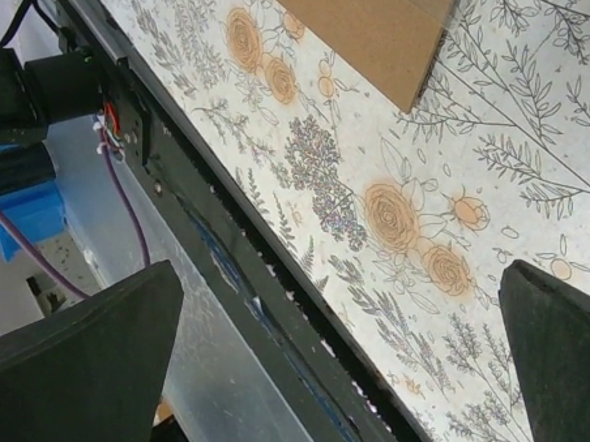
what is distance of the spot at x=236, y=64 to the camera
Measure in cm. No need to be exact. 37 cm
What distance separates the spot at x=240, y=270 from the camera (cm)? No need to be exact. 49 cm
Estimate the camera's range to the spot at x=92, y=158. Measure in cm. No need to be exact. 75 cm
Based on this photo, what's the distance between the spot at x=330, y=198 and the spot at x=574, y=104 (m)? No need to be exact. 0.17 m
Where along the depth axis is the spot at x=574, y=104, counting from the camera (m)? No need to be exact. 0.19 m
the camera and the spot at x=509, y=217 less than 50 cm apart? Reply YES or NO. YES
